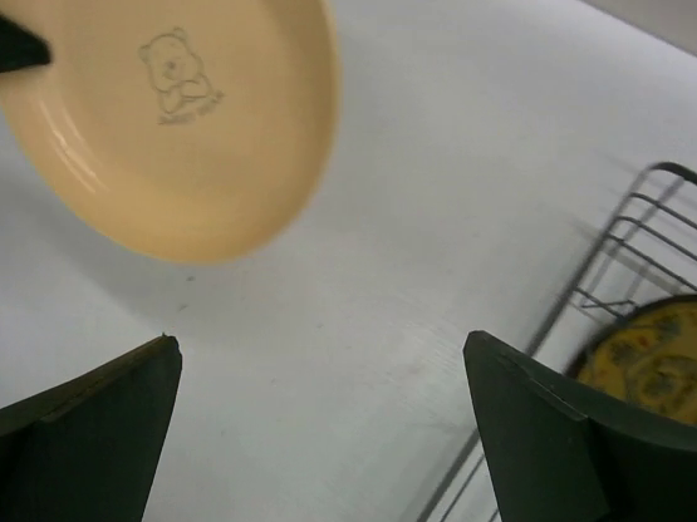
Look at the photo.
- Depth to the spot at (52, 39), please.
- The camera sees the spot at (52, 39) at a depth of 27.4 cm.
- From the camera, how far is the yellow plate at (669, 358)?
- Relative to the camera, the yellow plate at (669, 358) sits at a depth of 35.8 cm.
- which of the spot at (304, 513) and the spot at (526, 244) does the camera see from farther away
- Checking the spot at (304, 513) against the spot at (526, 244), the farther from the camera turns out to be the spot at (526, 244).
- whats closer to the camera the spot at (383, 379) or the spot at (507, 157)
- Between the spot at (383, 379) and the spot at (507, 157), the lens is nearest to the spot at (383, 379).
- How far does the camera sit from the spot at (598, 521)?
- In camera coordinates, the spot at (598, 521) has a depth of 7.2 cm.
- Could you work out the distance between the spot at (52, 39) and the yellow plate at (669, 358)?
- The vector from the spot at (52, 39) to the yellow plate at (669, 358) has a length of 45.0 cm.
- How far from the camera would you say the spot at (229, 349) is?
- The distance from the camera to the spot at (229, 349) is 43.8 cm.
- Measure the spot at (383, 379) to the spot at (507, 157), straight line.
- The distance of the spot at (383, 379) from the spot at (507, 157) is about 24.9 cm.
